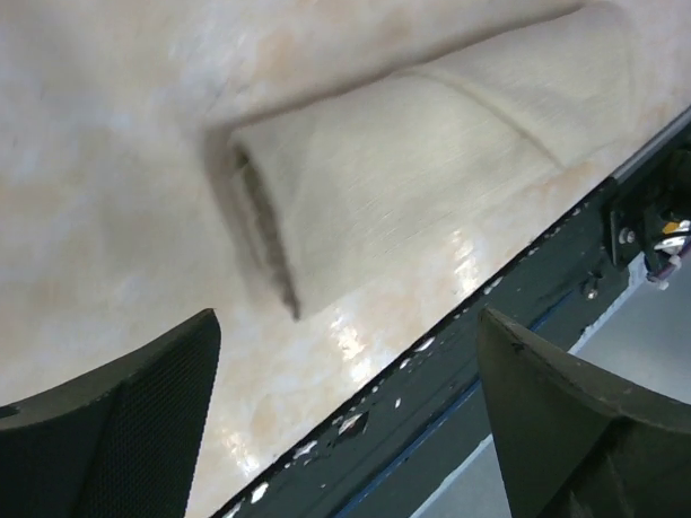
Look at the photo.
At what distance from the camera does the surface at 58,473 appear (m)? Around 0.066 m.
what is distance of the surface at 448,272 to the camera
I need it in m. Around 0.293 m.
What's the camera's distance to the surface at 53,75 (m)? Around 0.155 m.
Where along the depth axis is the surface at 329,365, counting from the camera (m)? Around 0.259 m.
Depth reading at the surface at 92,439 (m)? Around 0.074 m.
